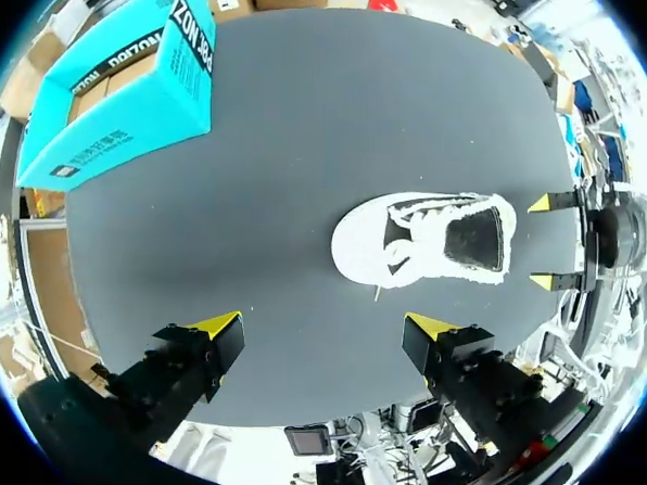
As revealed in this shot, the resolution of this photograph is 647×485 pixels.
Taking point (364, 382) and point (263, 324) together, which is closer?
point (263, 324)

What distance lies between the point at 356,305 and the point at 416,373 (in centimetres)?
17.2

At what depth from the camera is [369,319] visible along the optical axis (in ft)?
0.932

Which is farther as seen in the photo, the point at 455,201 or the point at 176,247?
the point at 176,247

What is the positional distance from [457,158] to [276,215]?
265mm

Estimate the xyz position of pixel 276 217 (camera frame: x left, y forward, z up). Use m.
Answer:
(0.055, 0.261, 0.029)

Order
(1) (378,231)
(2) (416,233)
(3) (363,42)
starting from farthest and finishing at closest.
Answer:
1. (3) (363,42)
2. (1) (378,231)
3. (2) (416,233)

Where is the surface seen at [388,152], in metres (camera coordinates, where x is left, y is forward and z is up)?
(-0.082, 0.267, 0.113)

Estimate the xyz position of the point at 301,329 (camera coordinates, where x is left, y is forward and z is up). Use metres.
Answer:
(0.028, 0.277, -0.110)

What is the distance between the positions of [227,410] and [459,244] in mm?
411

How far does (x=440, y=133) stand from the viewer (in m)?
0.271

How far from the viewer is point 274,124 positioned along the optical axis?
25.1 cm

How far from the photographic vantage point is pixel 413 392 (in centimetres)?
30.8

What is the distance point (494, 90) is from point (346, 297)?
47.2 cm

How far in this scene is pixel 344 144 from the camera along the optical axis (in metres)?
0.261

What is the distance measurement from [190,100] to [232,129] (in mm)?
74

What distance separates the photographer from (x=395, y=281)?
23.0 cm

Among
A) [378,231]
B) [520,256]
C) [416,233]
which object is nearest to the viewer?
[416,233]

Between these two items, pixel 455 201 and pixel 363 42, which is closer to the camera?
pixel 455 201

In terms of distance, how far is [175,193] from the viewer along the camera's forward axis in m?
0.246

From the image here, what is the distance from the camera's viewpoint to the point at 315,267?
0.888 ft

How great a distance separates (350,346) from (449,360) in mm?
244

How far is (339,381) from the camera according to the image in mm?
291
